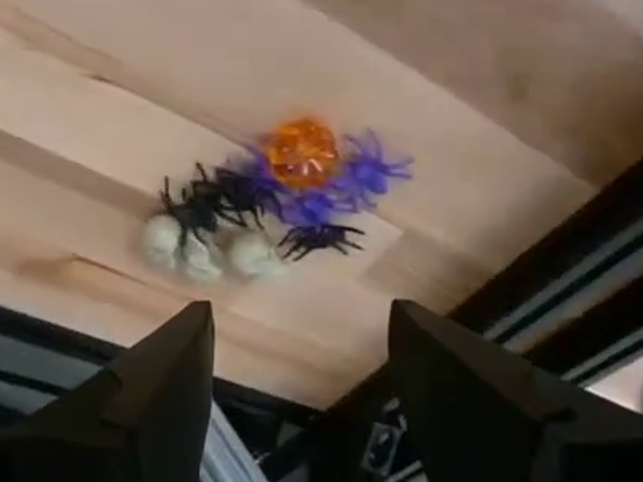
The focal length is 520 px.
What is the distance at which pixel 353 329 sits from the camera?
0.243 meters

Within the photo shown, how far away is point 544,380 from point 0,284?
0.715ft

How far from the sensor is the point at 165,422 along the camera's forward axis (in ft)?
0.215

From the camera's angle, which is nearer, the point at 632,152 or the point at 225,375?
the point at 632,152

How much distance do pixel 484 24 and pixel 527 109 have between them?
0.110 ft

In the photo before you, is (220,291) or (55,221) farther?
(220,291)

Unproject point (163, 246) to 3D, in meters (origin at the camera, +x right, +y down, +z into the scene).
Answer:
(-0.061, 0.002, 0.195)

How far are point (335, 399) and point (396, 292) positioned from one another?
0.291ft

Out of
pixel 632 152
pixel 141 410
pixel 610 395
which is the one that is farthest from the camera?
pixel 610 395

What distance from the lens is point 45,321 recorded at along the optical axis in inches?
9.01

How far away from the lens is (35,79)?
0.494 ft

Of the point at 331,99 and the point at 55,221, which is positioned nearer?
the point at 331,99

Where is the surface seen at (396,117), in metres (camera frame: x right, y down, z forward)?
(0.024, -0.040, 0.170)

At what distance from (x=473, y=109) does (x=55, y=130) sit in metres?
0.137

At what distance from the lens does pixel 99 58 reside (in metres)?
0.148

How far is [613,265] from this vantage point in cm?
19.4

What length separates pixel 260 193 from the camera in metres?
0.183

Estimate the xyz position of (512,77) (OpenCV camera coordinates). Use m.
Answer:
(0.057, -0.050, 0.163)

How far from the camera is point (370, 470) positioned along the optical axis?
26.8 cm

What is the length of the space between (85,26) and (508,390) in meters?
0.142

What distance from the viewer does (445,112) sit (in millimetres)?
170

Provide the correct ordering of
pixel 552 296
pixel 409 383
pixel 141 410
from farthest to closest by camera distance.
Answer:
1. pixel 552 296
2. pixel 409 383
3. pixel 141 410

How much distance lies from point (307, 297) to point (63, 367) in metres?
0.133
